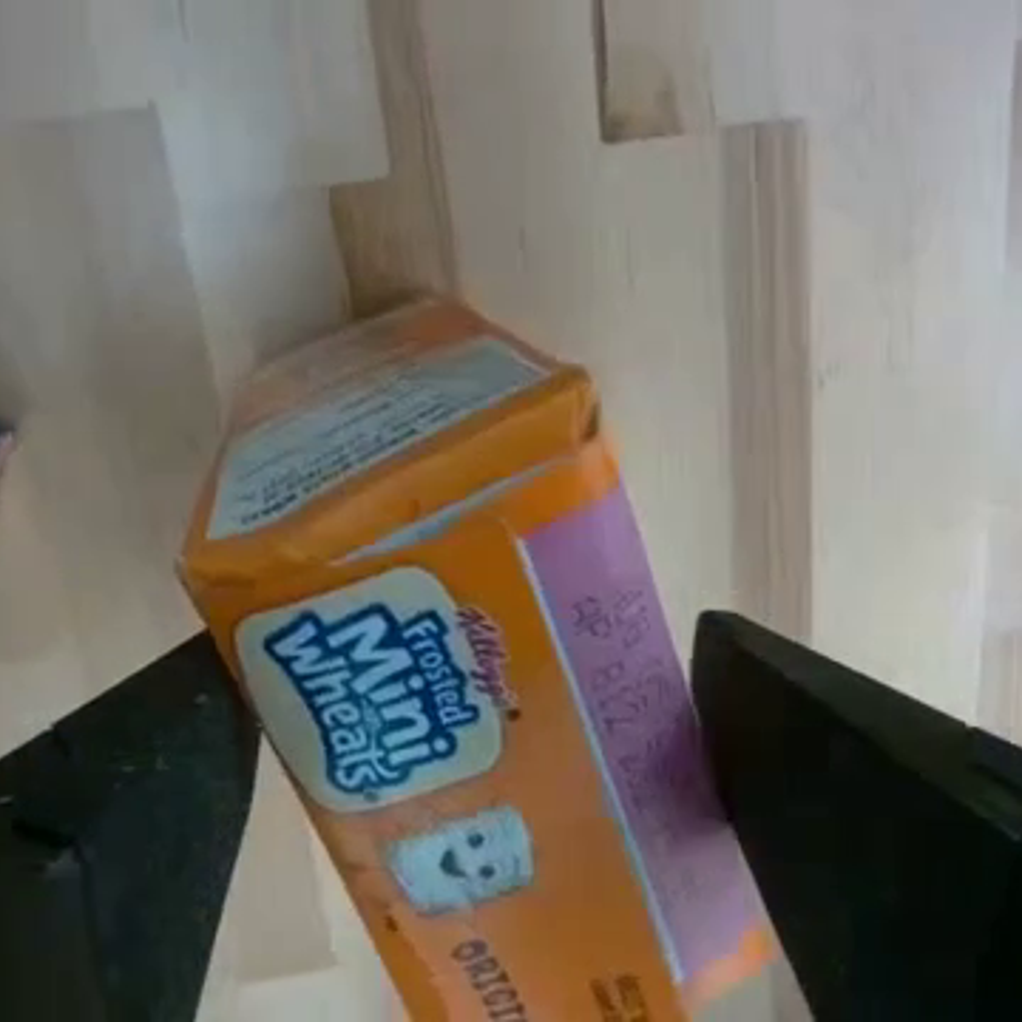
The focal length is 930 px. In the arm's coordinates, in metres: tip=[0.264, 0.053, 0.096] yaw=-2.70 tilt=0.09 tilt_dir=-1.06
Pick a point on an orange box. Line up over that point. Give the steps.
Orange box: at (415, 577)
Spot straight below the gripper: (503, 663)
Gap right in the picture ≈ -0.011 m
Gap up in the picture ≈ 0.019 m
Picture right, in the arm's axes = (cos(yaw), sin(yaw)) = (cos(-2.70), sin(-2.70)) = (-0.904, -0.427)
Picture up, in the arm's axes = (-sin(yaw), cos(yaw)) = (0.427, -0.904)
Move = gap right × picture right + gap up × picture up = -0.011 × (-0.904, -0.427) + 0.019 × (0.427, -0.904) = (0.018, -0.012) m
New position = tip + move = (0.264, 0.053) + (0.018, -0.012) = (0.282, 0.041) m
Length of the move = √(0.018² + (-0.012)²) = 0.022 m
Lined up already (within 0.02 m)? 0.022 ≥ 0.02, so no
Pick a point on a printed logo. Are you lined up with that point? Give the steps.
Printed logo: at (378, 713)
Spot straight below the gripper: (503, 663)
Gap right in the picture ≈ -0.014 m
Gap up in the picture ≈ 0.006 m, after correcting for the viewing angle (in raw pixels, the point is below the landing spot)
Picture right, in the arm's axes = (cos(yaw), sin(yaw)) = (cos(-2.70), sin(-2.70)) = (-0.904, -0.427)
Picture up, in the arm's axes = (-sin(yaw), cos(yaw)) = (0.427, -0.904)
Move = gap right × picture right + gap up × picture up = -0.014 × (-0.904, -0.427) + 0.006 × (0.427, -0.904) = (0.015, 0.001) m
New position = tip + move = (0.264, 0.053) + (0.015, 0.001) = (0.279, 0.054) m
Length of the move = √(0.015² + 0.001²) = 0.015 m
Lined up (within 0.02 m)? 0.015 < 0.02, so yes
